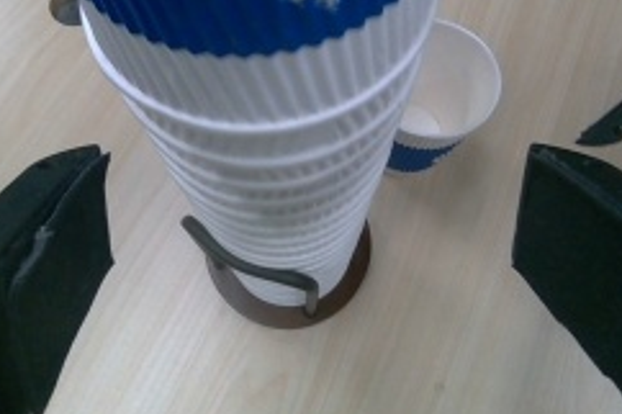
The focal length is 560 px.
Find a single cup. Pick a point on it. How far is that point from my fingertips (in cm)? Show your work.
Where the fingertips would meet: at (305, 178), depth ≈ 11.4 cm
Single cup: at (448, 96), depth ≈ 36.8 cm
Ahead = object depth - fingertip depth = 36.8 - 11.4 = 25.4 cm
Right of the fingertips ≈ 11.6 cm
Down from the fingertips ≈ -3.7 cm
Straight-line distance = √(ahead² + right² + down²) = √(25.4² + 11.6² + (-3.7)²) = 28.2 cm
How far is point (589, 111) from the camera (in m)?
0.403
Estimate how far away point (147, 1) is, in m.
0.085
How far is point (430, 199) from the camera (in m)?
0.381
